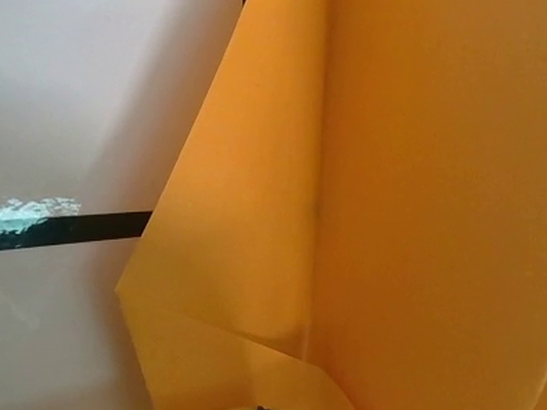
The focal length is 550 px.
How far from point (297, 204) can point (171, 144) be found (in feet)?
0.10

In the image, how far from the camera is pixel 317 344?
112 mm

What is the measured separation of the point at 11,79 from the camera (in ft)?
0.23

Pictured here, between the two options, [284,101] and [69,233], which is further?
[284,101]

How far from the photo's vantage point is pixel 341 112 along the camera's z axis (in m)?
0.11

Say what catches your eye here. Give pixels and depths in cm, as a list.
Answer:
- paper (439,177): 9.2 cm

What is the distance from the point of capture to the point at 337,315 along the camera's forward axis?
108 mm

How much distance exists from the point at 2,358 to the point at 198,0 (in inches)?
2.53

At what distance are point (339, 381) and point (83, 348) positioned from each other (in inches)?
2.07

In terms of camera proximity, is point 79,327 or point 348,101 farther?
point 348,101

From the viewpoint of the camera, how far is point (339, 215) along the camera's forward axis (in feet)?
0.35

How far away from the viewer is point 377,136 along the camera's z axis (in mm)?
100

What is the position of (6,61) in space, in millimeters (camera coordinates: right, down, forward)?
(-35, -19, 71)

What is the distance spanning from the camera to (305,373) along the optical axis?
0.11 metres

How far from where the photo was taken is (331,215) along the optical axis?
10.9 cm

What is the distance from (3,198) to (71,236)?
11mm

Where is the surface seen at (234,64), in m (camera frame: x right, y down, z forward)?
(-0.007, -0.024, 0.096)
